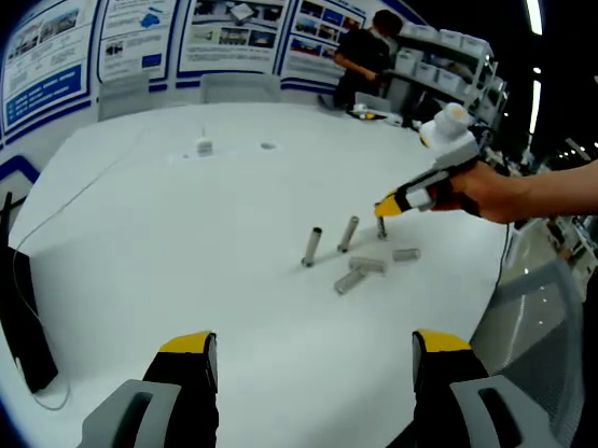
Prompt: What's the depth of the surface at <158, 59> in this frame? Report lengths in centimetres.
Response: approximately 125.8 centimeters

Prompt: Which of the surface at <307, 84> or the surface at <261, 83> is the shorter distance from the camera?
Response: the surface at <261, 83>

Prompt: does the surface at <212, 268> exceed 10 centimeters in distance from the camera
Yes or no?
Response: yes

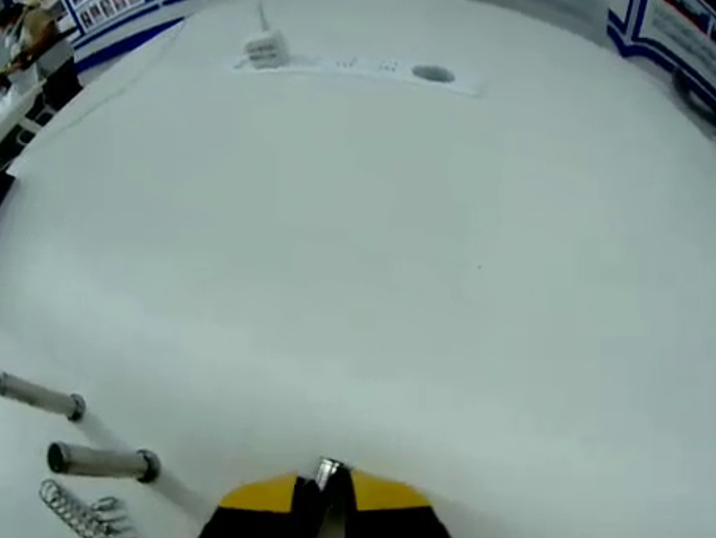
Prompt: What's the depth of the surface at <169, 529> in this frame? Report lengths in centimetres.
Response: approximately 9.4 centimeters

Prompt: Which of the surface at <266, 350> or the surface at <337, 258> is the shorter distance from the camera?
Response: the surface at <266, 350>

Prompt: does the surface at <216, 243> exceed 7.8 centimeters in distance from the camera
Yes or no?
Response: yes

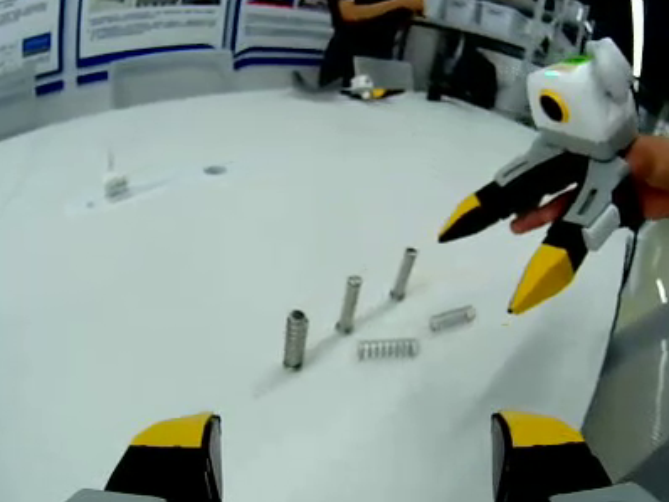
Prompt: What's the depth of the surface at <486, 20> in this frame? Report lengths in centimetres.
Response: approximately 198.4 centimeters

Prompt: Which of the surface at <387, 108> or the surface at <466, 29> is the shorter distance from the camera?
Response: the surface at <387, 108>

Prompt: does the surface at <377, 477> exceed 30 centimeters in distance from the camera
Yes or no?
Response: no

